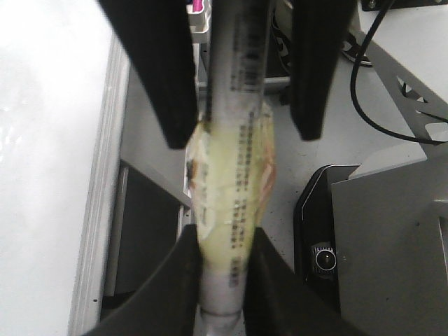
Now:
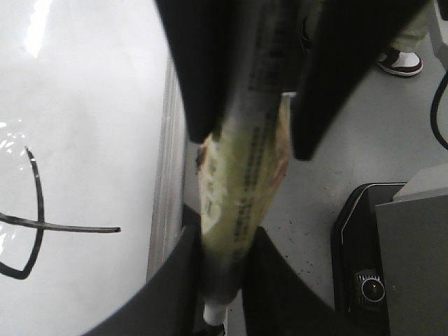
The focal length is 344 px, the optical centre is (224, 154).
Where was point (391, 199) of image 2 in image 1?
[346, 178]
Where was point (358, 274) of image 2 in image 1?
[314, 246]
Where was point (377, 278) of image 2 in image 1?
[330, 250]
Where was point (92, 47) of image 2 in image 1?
[39, 24]
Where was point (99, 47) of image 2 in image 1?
[46, 23]
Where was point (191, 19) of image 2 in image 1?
moved
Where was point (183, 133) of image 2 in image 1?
[123, 101]
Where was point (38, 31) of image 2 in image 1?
out of view
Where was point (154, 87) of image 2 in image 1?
[97, 60]
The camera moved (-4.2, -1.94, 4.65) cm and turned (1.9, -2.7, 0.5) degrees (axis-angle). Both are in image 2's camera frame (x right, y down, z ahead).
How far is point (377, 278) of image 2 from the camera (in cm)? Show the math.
Match in image 1: (330, 250)
Lens distortion: small
With the camera's turn undone = (330, 250) rotated by (-1.9, 2.7, -0.5) degrees = (350, 263)
Disparity in x = 350 - 377 = -27 px
Pixels from centre = 350 - 224 = 126 px
Depth = (focal length * move right - pixels from centre * move ahead) / disparity = (344 * (-4.2) - 126 * 4.65) / (-27) = (-1444.8 - 585.9) / (-27) = -2030.7 / (-27) = 75.2 cm
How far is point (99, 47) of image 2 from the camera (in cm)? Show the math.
Match in image 1: (46, 23)
Lens distortion: small
With the camera's turn undone = (46, 23) rotated by (-1.9, 2.7, -0.5) degrees = (67, 40)
Disparity in x = 67 - 99 = -32 px
Pixels from centre = 67 - 224 = -157 px
Depth = (focal length * move right - pixels from centre * move ahead) / disparity = (344 * (-4.2) - (-157) * 4.65) / (-32) = (-1444.8 - (-730.05)) / (-32) = -714.75 / (-32) = 22.3 cm
